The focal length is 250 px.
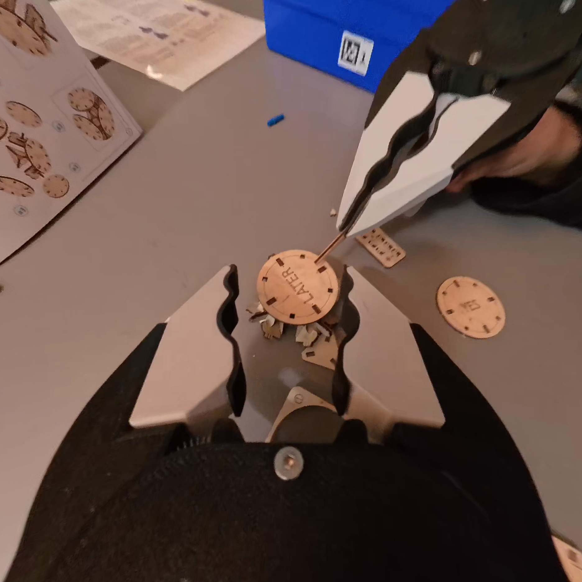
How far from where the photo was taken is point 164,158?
0.25 metres

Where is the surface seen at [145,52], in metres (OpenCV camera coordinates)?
(-0.190, -0.311, 0.331)

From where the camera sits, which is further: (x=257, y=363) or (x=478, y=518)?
(x=257, y=363)

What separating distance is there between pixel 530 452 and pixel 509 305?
106mm

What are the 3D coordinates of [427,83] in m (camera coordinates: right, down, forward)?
(0.081, -0.122, 0.148)

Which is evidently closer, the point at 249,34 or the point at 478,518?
the point at 478,518

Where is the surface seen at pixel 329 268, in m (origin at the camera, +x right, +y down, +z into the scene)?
(0.026, -0.015, 0.170)

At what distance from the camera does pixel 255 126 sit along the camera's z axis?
283 millimetres

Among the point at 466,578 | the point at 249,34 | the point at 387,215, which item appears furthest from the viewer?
the point at 249,34

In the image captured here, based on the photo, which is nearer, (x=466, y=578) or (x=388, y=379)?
(x=466, y=578)

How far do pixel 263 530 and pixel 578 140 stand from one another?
0.32 metres

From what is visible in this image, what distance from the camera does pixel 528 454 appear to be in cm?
15.6

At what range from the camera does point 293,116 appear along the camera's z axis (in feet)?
0.97

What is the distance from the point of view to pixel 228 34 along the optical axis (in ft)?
1.22

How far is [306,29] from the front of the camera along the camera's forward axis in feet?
1.02

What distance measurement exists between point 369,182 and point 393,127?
3.5cm

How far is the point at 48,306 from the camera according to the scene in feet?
0.58

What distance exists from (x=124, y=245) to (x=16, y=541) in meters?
0.18

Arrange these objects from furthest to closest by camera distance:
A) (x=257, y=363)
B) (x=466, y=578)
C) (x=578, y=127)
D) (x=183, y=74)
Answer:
(x=183, y=74), (x=578, y=127), (x=257, y=363), (x=466, y=578)

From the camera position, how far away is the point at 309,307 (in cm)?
15.8

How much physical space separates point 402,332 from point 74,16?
589 millimetres

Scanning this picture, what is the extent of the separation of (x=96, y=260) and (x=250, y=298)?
123mm

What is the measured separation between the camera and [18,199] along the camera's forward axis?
0.19 meters
